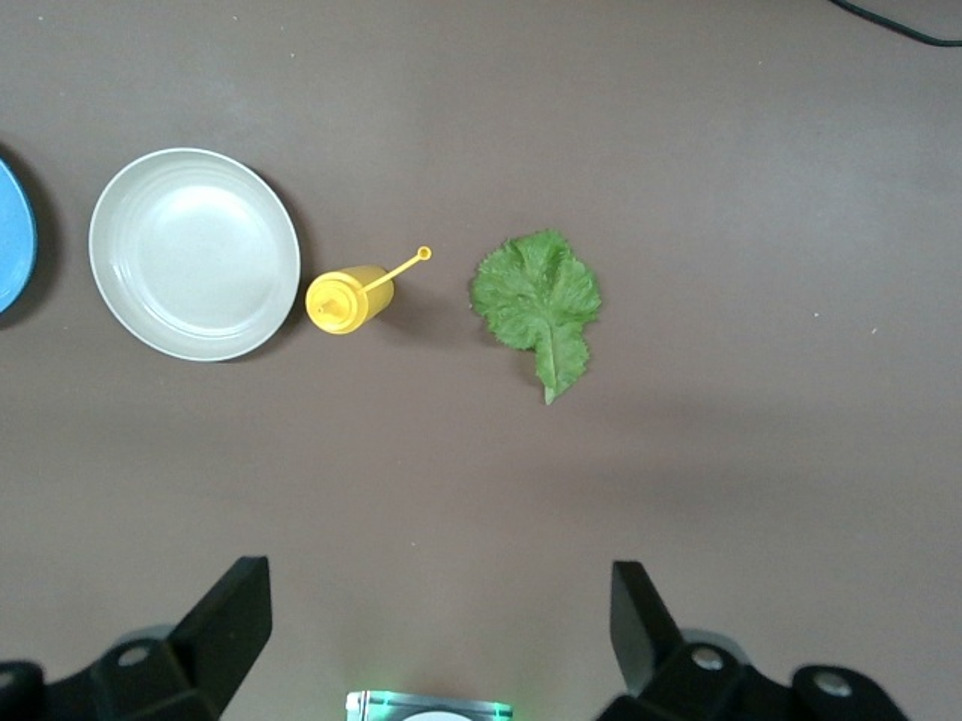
The yellow squeeze bottle is placed, relative to the green lettuce leaf, to the left in this shot.
best vertical move in the frame to get away from the yellow squeeze bottle: down
